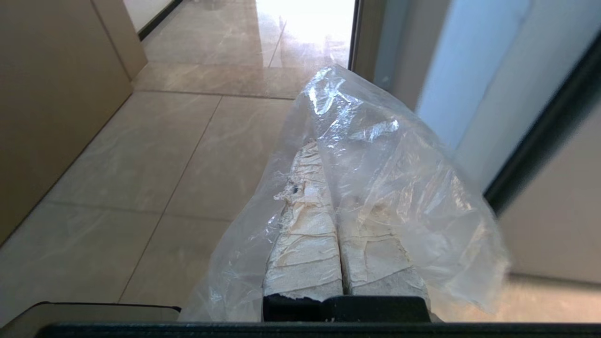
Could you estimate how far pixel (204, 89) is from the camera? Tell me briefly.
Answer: About 133.6 cm from the camera.
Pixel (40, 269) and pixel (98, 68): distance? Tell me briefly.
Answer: I get 72.6 cm.
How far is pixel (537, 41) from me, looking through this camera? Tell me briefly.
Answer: I'd say 39.1 cm.
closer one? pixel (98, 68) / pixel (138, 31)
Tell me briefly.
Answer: Pixel (98, 68) is closer to the camera.
